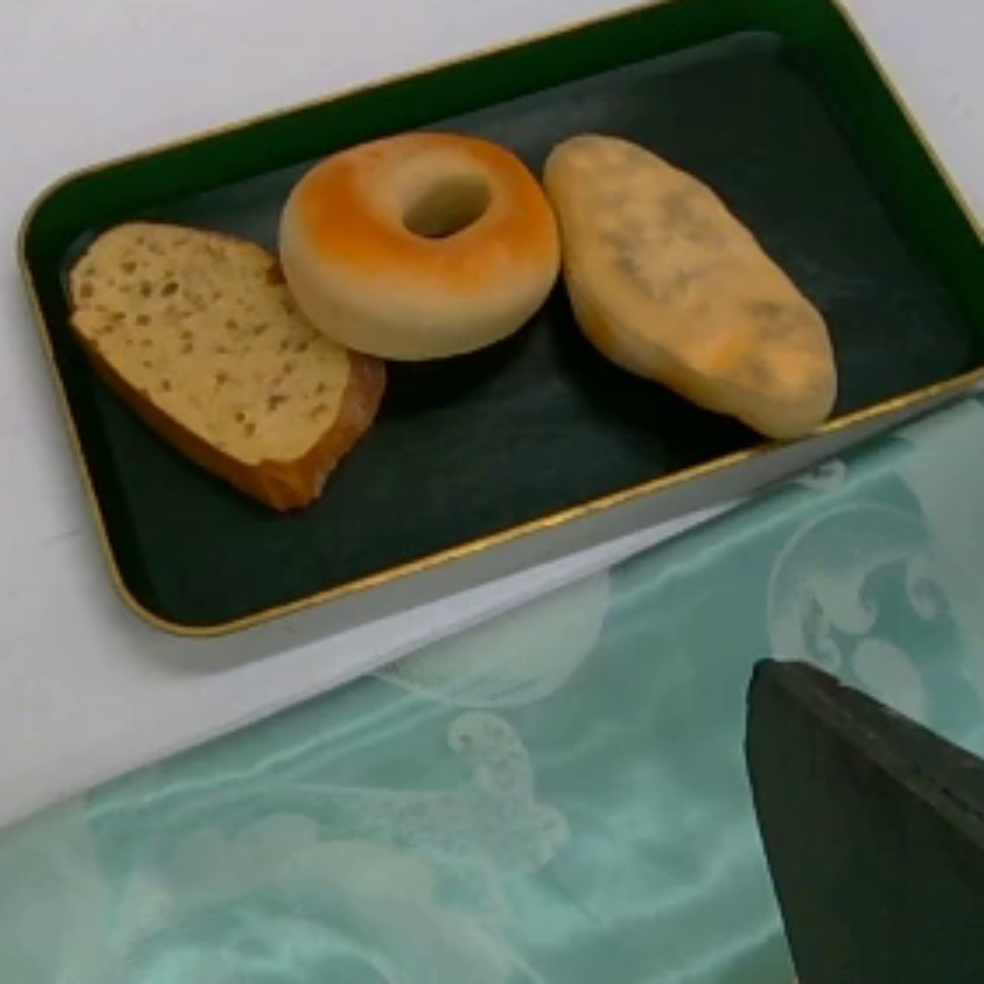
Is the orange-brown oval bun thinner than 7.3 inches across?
Yes.
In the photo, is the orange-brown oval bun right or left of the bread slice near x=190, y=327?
Right.
